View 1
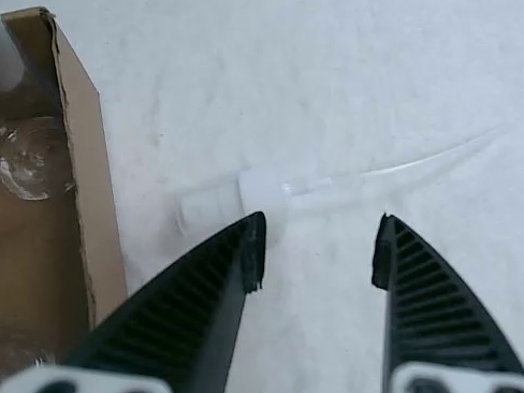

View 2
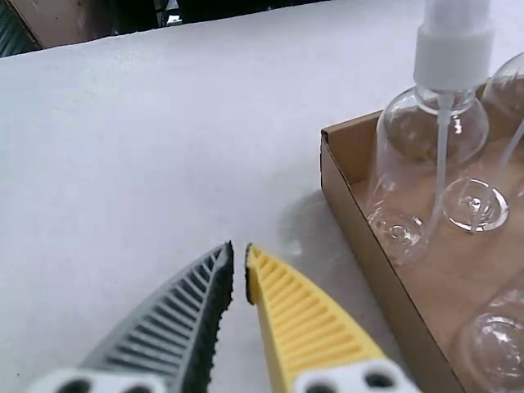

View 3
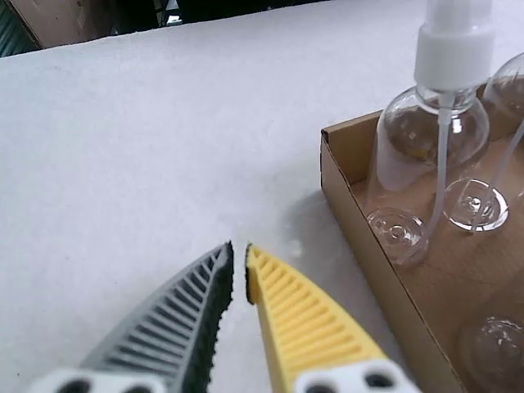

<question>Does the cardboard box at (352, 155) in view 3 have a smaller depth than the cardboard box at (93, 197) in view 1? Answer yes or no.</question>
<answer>no</answer>
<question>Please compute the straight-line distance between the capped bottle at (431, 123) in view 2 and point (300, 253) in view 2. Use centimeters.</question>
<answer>10.7 cm</answer>
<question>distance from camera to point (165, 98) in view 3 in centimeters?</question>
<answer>32.4 cm</answer>
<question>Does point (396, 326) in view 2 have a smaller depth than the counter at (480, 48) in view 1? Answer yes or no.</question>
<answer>yes</answer>
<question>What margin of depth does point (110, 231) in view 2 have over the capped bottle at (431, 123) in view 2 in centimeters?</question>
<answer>10.1 cm</answer>
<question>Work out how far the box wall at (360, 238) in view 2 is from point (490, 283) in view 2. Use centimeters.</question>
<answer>7.9 cm</answer>
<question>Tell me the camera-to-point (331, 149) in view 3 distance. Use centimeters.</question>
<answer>21.3 cm</answer>
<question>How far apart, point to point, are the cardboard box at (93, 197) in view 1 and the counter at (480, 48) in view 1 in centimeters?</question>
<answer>19.8 cm</answer>
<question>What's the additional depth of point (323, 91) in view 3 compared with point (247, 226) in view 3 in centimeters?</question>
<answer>7.4 cm</answer>
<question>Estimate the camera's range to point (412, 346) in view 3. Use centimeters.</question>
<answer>16.1 cm</answer>
